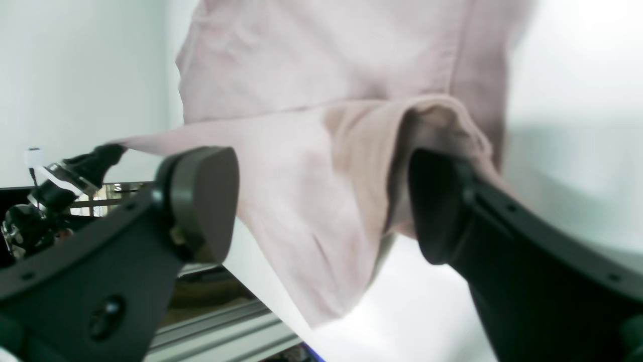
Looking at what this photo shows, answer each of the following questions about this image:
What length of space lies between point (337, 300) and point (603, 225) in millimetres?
164

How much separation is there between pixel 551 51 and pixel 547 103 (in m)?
0.018

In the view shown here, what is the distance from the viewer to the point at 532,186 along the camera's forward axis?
0.101 m

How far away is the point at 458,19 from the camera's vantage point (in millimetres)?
121

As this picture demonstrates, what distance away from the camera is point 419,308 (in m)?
0.150

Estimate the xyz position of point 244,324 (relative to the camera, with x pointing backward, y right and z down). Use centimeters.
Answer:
(-36.5, -10.3, 19.0)

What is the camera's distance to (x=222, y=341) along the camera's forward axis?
34.3 centimetres

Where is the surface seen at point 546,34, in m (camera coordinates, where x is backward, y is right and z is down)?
(-0.095, 0.078, -0.051)

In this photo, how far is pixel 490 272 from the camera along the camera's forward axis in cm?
6.7

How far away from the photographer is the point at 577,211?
0.298ft

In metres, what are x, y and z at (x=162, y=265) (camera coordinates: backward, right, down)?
(-0.074, -0.043, 0.022)

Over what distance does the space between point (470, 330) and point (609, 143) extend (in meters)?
0.094

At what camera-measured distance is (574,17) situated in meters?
0.088

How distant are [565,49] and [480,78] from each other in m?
0.029

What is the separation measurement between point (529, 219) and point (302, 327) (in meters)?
0.225

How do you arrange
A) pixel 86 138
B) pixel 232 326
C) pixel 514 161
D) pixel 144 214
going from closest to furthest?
pixel 144 214
pixel 514 161
pixel 232 326
pixel 86 138

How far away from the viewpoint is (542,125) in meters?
0.098

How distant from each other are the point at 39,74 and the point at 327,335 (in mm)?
856

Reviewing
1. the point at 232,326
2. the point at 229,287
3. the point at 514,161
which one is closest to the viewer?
the point at 514,161

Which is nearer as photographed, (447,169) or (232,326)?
(447,169)

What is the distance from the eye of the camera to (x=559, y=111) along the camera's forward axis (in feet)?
0.306

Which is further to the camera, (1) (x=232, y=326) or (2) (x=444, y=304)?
(1) (x=232, y=326)

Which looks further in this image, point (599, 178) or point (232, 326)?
point (232, 326)
